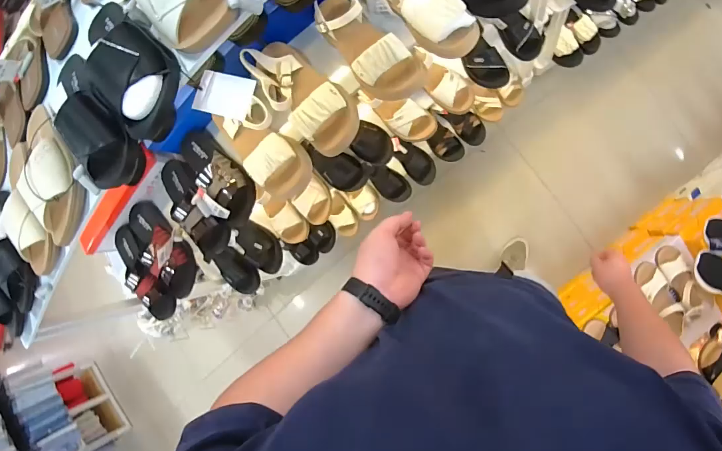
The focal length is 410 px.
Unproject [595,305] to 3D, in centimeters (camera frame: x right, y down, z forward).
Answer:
(70.2, 23.6, 106.7)

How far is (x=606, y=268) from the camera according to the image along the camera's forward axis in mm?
656

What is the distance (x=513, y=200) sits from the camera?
155.2 cm

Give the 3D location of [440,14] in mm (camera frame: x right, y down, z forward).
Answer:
(113, -341, 585)

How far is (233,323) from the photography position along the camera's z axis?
1947mm

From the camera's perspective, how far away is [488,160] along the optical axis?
1577 millimetres

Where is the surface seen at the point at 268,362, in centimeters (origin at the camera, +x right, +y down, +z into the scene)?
(-10.3, 14.4, 41.3)

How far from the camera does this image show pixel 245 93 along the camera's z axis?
41.5 centimetres

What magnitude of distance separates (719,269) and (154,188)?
147.8 centimetres

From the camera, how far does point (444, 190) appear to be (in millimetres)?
1649

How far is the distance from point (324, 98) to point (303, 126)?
0.055 m

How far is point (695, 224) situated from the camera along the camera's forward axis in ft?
3.048

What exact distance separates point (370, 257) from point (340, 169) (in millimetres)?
588

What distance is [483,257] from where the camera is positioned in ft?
5.246

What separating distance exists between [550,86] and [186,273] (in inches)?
56.37

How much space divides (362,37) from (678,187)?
144.1cm

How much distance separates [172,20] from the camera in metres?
0.347
